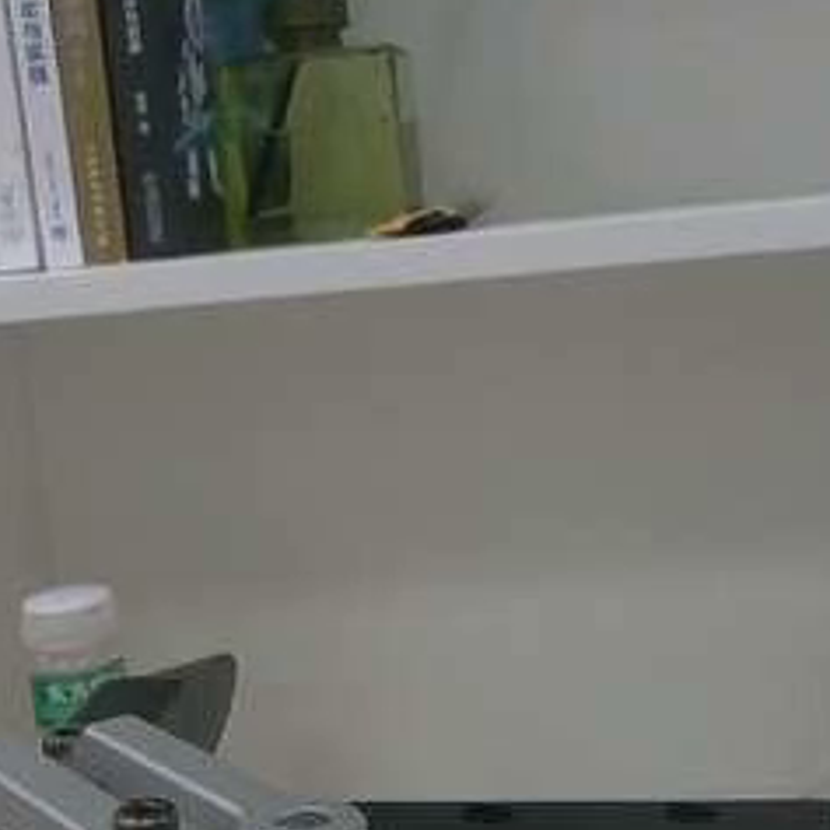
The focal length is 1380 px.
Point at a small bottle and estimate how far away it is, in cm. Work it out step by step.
Pixel: (316, 117)
Opposite edges: (220, 123), (408, 107)
Span in pixels = sqrt((408 - 220)^2 + (123 - 107)^2) = 189 px
Physical span: about 9.1 cm
Depth = focal length * physical span / span in pixels = 1380 * 9.1 / 189 = 66.4 cm
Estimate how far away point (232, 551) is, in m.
0.812
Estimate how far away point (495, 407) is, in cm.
78.8
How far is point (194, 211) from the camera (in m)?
0.613
